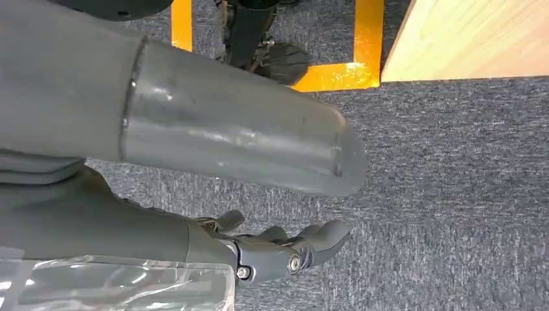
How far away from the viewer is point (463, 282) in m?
0.61

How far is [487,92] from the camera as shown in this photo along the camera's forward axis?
1.895 feet

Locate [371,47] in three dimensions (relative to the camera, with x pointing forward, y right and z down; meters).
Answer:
(0.629, 0.219, -0.248)

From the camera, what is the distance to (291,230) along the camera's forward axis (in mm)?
702

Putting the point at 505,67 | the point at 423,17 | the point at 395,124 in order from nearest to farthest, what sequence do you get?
the point at 423,17
the point at 505,67
the point at 395,124

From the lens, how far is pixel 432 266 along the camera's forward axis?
2.033ft

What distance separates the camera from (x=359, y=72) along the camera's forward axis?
0.64 m

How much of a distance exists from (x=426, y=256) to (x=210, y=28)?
29.96 inches

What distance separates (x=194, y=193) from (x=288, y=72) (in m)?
0.41

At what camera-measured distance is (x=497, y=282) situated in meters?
0.59

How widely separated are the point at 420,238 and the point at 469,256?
0.342ft

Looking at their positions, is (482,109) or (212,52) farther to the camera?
(212,52)

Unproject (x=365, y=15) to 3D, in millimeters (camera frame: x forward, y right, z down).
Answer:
(629, 204, -322)

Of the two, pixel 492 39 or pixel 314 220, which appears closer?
pixel 492 39

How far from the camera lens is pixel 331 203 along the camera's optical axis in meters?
0.67

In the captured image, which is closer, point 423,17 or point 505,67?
point 423,17

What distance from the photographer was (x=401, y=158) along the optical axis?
24.61 inches

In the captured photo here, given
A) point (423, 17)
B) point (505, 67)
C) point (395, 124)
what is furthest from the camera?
point (395, 124)

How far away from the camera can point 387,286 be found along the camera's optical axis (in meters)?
0.65

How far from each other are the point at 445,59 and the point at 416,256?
16.49 inches

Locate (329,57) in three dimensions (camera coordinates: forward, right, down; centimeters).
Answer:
(65.4, 12.8, -23.3)

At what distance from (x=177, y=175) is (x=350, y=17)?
1.956 ft

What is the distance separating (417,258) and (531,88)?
0.42 meters
